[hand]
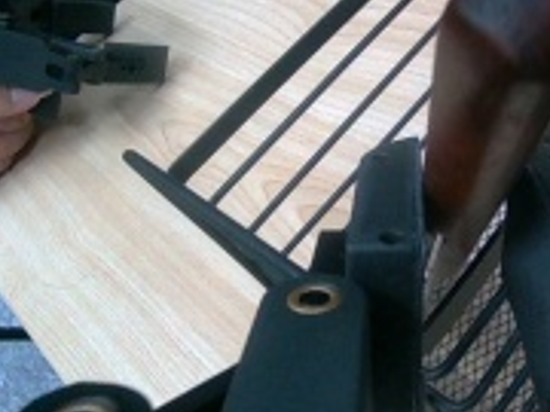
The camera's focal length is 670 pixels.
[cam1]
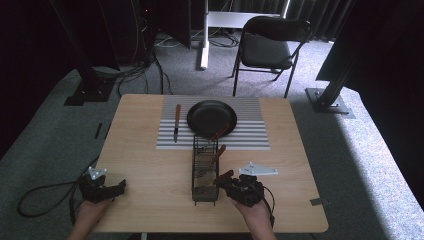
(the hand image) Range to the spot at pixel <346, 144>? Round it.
About 13 inches.
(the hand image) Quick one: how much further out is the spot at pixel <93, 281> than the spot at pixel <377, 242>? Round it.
Around 11 inches deeper.
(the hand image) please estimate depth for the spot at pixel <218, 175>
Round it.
14 inches from the camera.
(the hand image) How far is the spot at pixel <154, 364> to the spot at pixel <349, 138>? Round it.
Around 5 inches.
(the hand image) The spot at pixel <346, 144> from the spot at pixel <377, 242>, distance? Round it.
Roughly 10 inches.
